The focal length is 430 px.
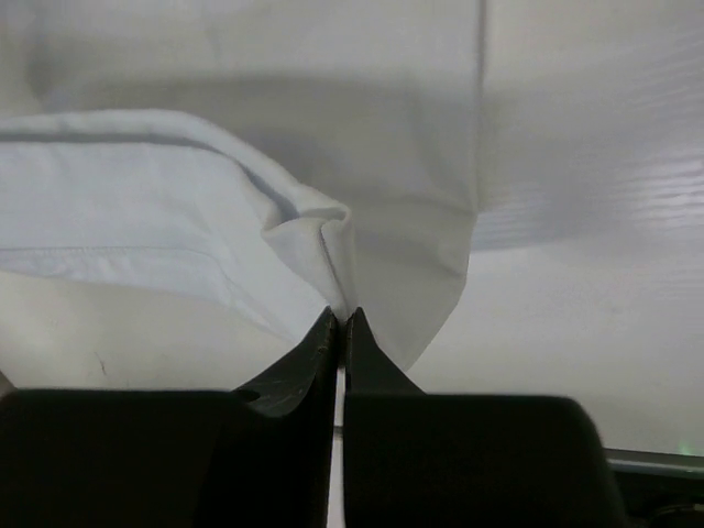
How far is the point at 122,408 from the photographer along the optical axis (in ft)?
0.109

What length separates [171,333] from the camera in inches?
16.40

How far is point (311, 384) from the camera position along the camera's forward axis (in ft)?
0.268

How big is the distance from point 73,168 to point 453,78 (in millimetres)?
208

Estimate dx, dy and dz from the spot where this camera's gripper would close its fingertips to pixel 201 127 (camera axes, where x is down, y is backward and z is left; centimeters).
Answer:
(-8.6, -6.5, 7.4)

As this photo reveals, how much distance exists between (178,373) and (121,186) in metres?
0.278

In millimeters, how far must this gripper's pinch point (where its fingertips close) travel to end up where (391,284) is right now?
87

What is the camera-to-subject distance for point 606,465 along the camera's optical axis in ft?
0.104

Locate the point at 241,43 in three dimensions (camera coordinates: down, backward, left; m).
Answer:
(-0.121, -0.238, 0.067)

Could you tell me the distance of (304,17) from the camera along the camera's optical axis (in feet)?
0.718

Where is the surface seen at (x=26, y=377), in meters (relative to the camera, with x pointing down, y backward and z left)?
(0.167, -0.611, 0.479)

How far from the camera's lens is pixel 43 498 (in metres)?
0.029

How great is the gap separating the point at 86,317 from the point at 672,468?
538 mm

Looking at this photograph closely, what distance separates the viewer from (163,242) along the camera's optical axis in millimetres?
240

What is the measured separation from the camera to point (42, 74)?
302 mm

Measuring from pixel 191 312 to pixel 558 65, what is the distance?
338 mm

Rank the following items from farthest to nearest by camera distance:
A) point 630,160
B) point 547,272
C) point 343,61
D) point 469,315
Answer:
1. point 469,315
2. point 547,272
3. point 343,61
4. point 630,160

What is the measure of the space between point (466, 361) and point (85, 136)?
0.271 meters

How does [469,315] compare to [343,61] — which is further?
[469,315]

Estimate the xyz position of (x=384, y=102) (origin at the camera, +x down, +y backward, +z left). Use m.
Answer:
(-0.083, -0.227, -0.012)

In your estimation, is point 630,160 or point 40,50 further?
point 40,50

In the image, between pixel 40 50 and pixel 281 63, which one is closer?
pixel 281 63

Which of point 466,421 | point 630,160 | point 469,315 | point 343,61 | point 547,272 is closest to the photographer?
point 466,421

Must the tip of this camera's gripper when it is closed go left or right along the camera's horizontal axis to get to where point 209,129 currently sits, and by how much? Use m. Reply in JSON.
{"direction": "left", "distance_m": 0.070}

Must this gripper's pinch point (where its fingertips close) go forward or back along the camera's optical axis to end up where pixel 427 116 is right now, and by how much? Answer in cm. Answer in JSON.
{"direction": "forward", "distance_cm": 7.4}

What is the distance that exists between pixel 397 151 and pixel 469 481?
22.3 centimetres

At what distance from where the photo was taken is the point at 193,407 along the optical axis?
33 millimetres
